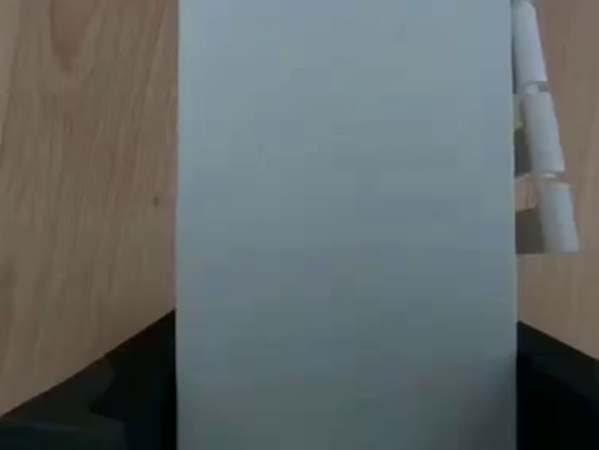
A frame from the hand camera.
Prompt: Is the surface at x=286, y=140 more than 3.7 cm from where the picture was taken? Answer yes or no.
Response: yes

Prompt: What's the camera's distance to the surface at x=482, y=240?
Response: approximately 7.4 cm

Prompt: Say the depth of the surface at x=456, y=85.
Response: approximately 7.6 cm

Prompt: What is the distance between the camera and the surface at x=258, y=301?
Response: approximately 7.3 cm

